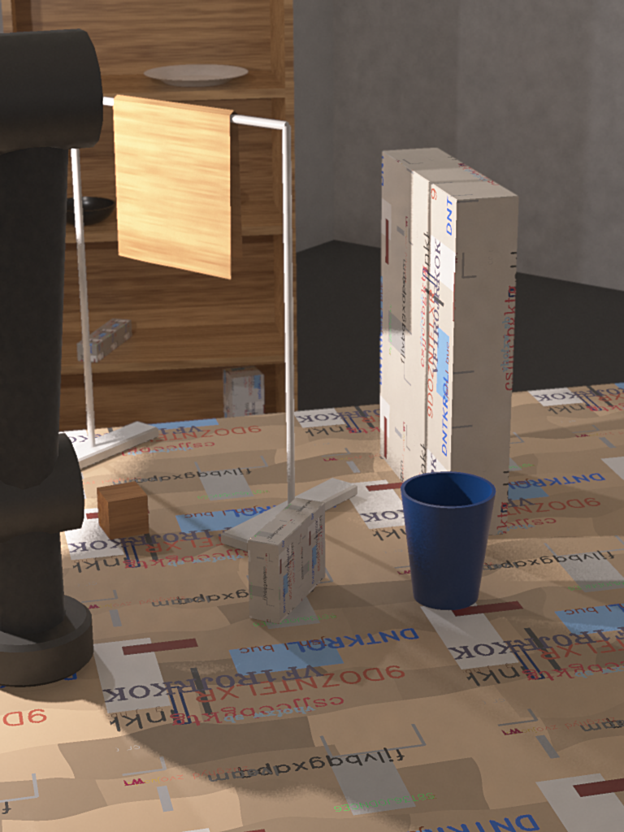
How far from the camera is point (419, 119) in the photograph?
204.64 inches

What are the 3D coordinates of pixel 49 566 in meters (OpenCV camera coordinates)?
(-0.193, 0.111, 1.232)

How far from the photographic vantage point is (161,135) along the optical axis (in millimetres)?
1478

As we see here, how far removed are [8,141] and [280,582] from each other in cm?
45.1

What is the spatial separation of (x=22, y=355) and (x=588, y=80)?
3.93 metres

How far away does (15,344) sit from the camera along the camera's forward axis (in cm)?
111.8

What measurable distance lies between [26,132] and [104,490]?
534 millimetres

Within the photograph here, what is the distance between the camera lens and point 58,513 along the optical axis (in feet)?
3.97

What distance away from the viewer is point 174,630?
1.32 meters

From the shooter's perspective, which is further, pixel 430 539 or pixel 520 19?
pixel 520 19

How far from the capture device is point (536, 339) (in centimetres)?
450.1

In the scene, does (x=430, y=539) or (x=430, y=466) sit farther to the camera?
(x=430, y=466)

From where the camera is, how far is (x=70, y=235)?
3.31m

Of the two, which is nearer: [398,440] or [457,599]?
[457,599]

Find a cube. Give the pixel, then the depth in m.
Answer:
[123,510], 1.476 m

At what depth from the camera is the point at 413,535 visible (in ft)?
4.37

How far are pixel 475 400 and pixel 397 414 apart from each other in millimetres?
169

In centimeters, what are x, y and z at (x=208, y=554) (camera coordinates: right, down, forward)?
(-9.0, 12.0, 145.0)

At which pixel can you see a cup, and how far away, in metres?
(447, 536), 1.316 metres
